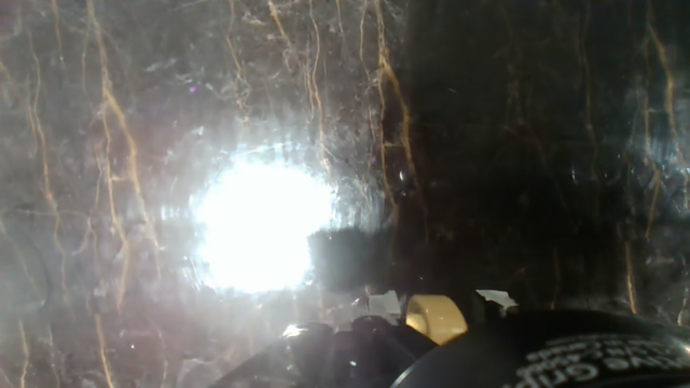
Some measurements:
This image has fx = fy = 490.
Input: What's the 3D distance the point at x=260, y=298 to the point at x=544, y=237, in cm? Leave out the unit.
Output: 16.1
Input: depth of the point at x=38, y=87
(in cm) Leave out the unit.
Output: 25.5
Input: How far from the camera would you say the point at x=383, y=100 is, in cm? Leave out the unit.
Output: 26.4
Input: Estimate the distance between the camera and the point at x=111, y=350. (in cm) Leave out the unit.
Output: 26.6
